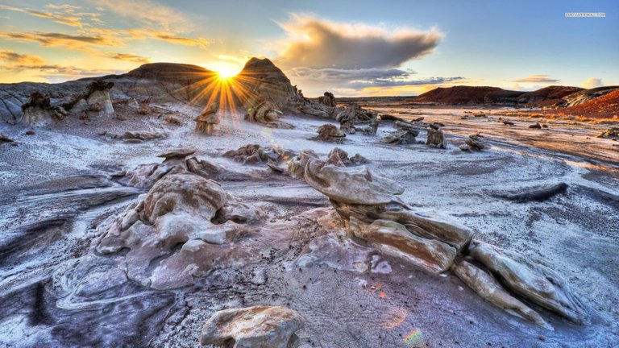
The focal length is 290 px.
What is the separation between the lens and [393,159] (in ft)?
52.0

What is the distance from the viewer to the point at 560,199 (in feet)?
33.3

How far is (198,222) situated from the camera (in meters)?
6.44

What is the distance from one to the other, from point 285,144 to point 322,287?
14.6m

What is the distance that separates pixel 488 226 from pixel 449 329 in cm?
469

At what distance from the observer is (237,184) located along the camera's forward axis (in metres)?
11.4

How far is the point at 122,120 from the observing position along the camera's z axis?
19797 mm

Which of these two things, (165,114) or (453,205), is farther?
(165,114)

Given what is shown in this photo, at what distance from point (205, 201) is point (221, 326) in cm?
406

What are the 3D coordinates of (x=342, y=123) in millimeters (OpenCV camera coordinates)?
(3240, -5000, 29094)

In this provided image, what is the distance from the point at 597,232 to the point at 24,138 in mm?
23553

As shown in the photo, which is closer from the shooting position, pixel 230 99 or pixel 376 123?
pixel 376 123

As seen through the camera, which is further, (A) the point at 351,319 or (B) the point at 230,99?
(B) the point at 230,99

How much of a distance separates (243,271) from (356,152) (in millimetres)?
12906

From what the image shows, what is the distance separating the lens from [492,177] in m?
12.6

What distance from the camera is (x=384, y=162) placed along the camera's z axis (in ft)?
49.8

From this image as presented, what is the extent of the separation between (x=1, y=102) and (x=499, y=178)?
30.6 meters

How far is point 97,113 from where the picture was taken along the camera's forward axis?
65.1 ft

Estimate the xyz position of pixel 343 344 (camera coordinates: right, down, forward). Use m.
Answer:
(0.45, 2.26, 3.89)

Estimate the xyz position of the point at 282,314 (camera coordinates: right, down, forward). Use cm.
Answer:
(-34, 176, 368)

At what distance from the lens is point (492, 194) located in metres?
10.4

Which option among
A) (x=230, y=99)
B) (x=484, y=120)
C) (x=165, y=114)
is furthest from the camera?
(x=484, y=120)

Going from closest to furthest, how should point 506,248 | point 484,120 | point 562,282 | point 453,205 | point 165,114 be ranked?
point 562,282 → point 506,248 → point 453,205 → point 165,114 → point 484,120
